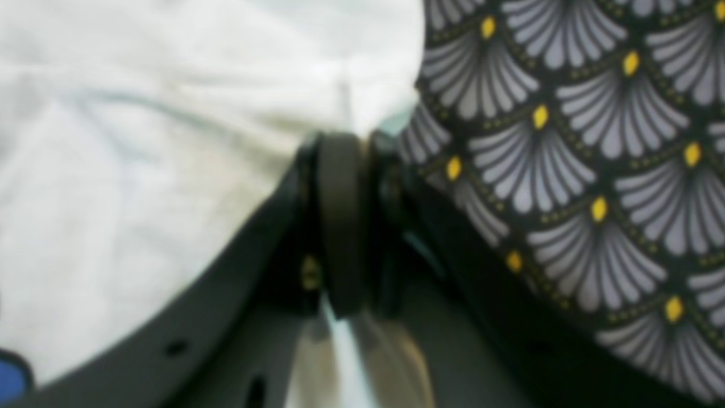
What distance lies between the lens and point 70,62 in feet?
0.414

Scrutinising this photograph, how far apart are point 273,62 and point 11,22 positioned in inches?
3.19

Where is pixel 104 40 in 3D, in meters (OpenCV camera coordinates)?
(-0.075, -0.047, 0.127)

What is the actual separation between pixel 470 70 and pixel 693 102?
0.061 metres

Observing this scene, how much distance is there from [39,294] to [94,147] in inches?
1.71

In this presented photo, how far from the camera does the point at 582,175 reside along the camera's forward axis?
0.120m

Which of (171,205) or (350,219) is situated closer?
(350,219)

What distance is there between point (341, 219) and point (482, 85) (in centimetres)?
6.0

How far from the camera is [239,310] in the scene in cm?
6.5

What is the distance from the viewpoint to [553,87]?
0.123 meters

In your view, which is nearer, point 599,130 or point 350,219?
point 350,219

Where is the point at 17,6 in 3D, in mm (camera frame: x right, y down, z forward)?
(-104, -59, 131)

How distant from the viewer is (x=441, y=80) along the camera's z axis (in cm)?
12.5

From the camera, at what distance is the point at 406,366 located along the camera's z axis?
0.362 feet

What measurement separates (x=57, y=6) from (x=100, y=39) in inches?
0.73

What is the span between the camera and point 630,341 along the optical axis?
0.116 meters

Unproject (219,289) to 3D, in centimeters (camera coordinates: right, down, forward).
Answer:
(-2.2, 1.3, 6.9)

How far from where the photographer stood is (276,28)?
12.4 cm

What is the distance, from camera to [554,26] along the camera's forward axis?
12.4 centimetres
